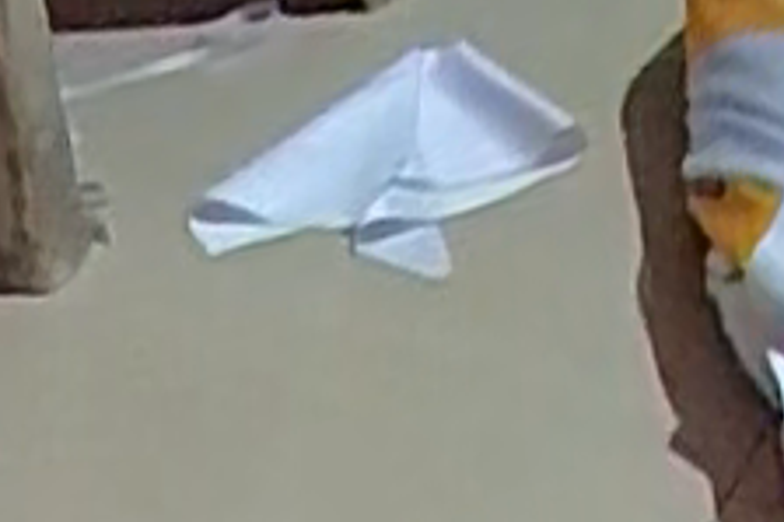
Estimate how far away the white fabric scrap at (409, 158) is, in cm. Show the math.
Edge pixels: (211, 256), (495, 60)
True size ≈ 14.2 cm
Size in pixels = √((495 - 211)² + (256 - 60)²) = 345 px
Focal length ≈ 2100 px
Distance from the camera = focal length · true size / size in pixels = 2100 · 14.2 / 345 = 86.4 cm
